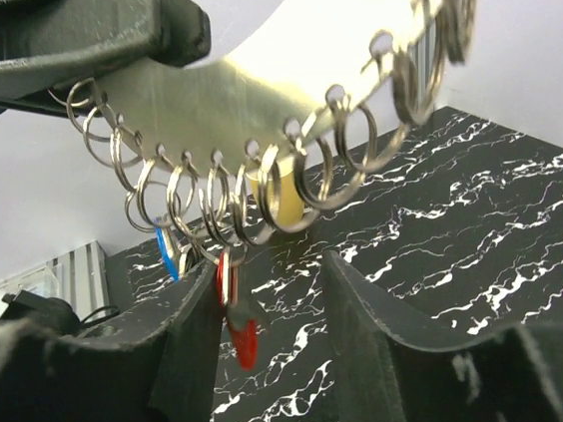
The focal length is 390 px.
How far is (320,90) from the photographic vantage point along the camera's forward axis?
0.242ft

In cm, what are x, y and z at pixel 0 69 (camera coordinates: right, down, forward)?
(-8.5, -4.3, 11.6)

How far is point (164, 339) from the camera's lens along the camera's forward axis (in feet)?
0.244

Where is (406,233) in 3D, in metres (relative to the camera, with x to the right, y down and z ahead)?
(0.176, 0.032, 0.552)

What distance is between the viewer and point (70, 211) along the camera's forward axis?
2.160 feet

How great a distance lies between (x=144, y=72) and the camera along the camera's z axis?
0.106m

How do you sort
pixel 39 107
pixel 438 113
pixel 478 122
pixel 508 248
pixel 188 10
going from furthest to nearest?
pixel 438 113
pixel 478 122
pixel 508 248
pixel 39 107
pixel 188 10

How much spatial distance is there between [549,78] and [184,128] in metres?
0.692

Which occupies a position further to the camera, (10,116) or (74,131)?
(74,131)

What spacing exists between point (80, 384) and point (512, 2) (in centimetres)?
75.3

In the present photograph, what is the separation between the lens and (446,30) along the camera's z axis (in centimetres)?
6.1

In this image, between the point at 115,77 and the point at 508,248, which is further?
the point at 508,248

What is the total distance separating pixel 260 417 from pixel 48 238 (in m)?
0.497

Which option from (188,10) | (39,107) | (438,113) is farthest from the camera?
(438,113)

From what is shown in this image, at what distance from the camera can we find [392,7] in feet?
0.205

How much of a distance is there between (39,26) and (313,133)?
0.341ft

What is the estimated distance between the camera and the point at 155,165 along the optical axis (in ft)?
0.359

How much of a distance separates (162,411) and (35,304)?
379mm

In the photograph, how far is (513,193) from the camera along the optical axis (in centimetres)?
57.1

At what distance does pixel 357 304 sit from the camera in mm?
92

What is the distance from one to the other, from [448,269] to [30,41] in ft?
1.583

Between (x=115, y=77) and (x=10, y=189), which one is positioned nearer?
(x=115, y=77)

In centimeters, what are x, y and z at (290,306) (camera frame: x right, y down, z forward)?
(1.2, 12.1, 49.6)
